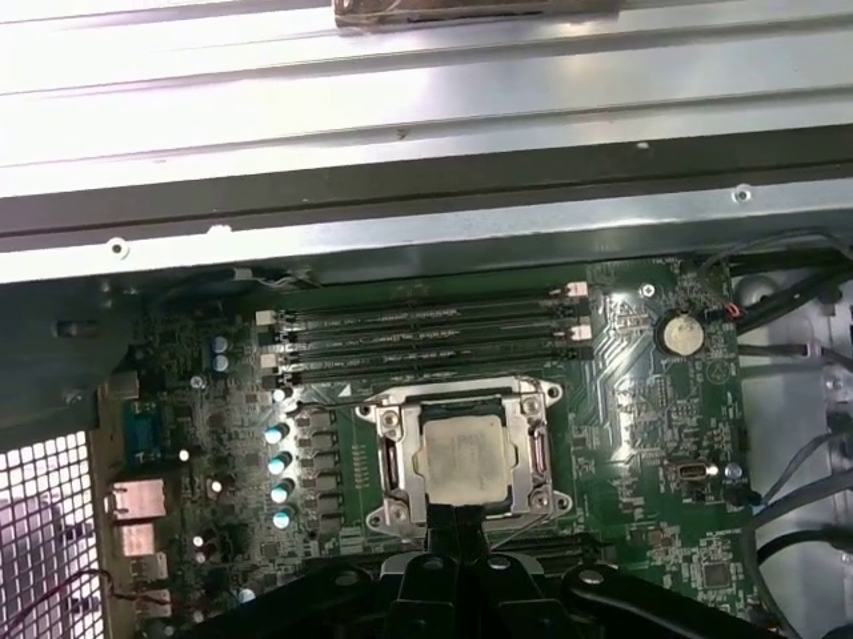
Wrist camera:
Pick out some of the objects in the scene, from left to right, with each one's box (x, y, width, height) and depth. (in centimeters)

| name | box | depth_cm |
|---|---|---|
| red wire | [0, 568, 173, 71] | 18.5 |
| green motherboard | [124, 258, 629, 358] | 26.3 |
| black cable | [147, 268, 88, 42] | 21.0 |
| silver CPU processor | [356, 377, 216, 161] | 25.5 |
| black cable | [736, 264, 117, 70] | 27.1 |
| black cable | [737, 343, 71, 14] | 27.9 |
| black cable | [741, 470, 112, 169] | 21.4 |
| black cable | [757, 527, 96, 37] | 26.9 |
| black cable | [821, 349, 32, 22] | 27.3 |

